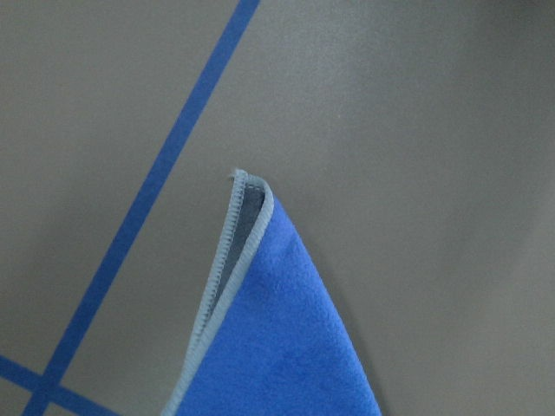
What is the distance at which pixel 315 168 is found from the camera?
219 millimetres

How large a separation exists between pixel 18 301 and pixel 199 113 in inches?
5.46

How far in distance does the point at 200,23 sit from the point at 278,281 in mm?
145

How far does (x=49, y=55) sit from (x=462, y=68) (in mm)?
226

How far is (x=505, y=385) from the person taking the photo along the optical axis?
0.722 ft

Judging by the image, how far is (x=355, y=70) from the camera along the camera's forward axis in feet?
0.724

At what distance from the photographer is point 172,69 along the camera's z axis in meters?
0.218

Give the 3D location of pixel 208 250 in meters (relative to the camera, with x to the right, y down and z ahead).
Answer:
(-0.038, 0.024, 0.217)

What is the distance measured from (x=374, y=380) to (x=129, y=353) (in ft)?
0.435

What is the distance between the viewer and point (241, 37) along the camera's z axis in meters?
0.219

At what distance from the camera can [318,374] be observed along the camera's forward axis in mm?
209

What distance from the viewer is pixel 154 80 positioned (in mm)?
217

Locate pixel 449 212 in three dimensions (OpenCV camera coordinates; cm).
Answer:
(9.4, 0.3, 22.1)

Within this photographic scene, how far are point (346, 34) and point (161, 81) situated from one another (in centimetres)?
10.4

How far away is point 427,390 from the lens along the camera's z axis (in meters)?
0.219

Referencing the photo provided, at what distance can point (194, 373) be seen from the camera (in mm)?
210

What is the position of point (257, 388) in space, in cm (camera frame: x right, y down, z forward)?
(-1.1, 9.6, 21.1)
